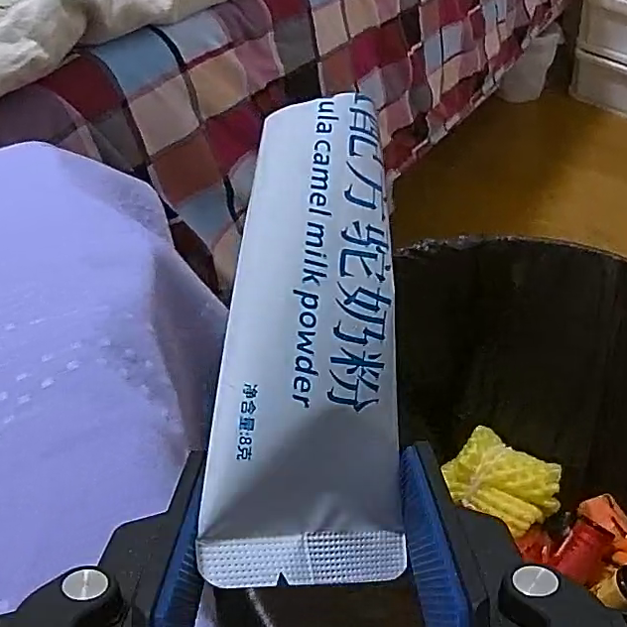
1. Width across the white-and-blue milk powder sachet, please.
3.0 cm
